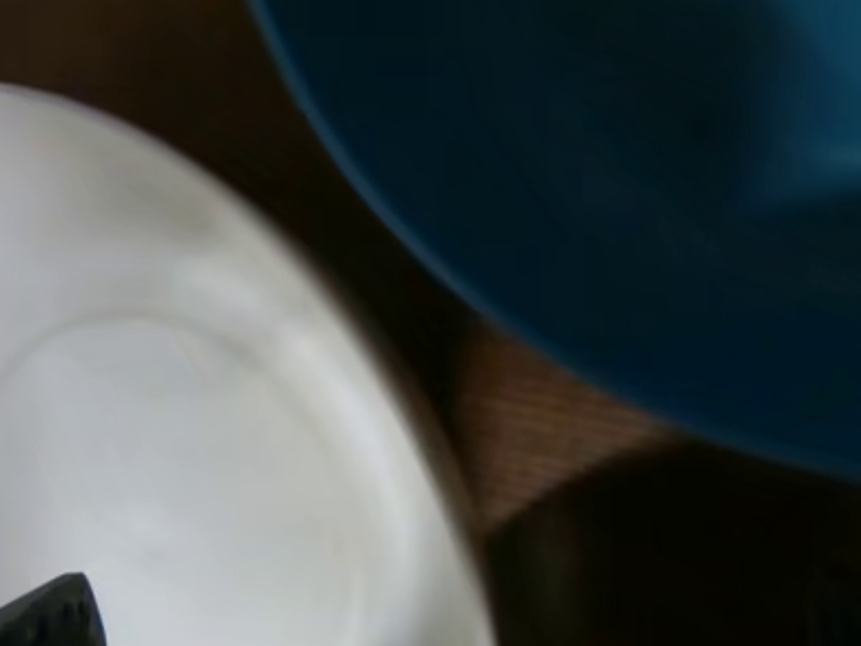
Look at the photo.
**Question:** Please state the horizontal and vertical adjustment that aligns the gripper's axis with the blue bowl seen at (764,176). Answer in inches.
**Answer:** right by 2.3 and up by 1.9

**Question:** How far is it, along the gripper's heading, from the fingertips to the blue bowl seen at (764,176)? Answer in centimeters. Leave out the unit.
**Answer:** 5.6

